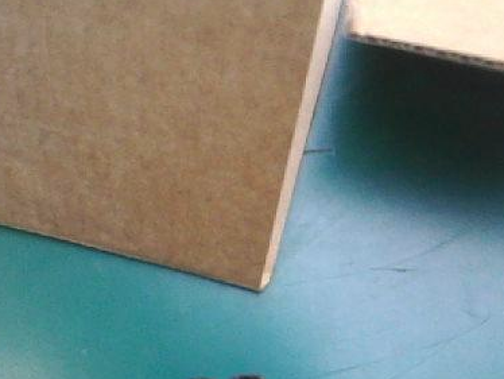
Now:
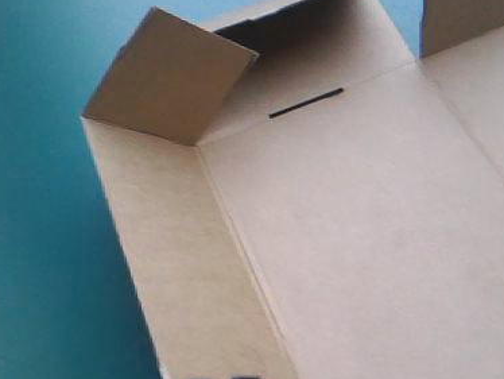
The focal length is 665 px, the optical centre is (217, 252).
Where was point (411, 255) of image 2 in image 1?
out of view
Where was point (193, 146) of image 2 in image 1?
out of view
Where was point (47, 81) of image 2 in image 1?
out of view
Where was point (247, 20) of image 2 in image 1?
out of view
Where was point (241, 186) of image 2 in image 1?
out of view
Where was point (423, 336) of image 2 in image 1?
out of view
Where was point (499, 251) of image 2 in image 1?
out of view
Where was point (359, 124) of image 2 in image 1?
out of view
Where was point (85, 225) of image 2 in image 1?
out of view
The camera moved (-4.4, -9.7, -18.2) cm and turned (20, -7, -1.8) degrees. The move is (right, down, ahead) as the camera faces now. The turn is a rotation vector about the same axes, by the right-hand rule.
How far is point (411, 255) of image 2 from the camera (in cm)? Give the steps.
Match in image 1: out of view, so can't triangulate
Depth ≈ 43.0 cm
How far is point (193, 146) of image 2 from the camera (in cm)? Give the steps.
Match in image 1: out of view, so can't triangulate
Depth ≈ 49.8 cm
